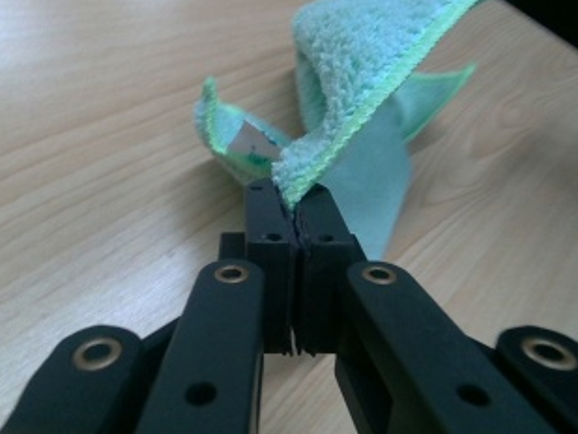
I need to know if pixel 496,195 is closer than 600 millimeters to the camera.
yep
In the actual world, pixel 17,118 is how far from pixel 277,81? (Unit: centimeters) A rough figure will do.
Best guess: 14 centimeters.
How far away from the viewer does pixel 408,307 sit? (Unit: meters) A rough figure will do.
It's roughly 0.07 meters from the lens.
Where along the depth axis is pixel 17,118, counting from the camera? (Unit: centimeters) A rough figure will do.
It's roughly 17 centimeters from the lens.
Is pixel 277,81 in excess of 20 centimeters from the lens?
yep
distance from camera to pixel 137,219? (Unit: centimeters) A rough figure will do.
I'd estimate 16 centimeters.
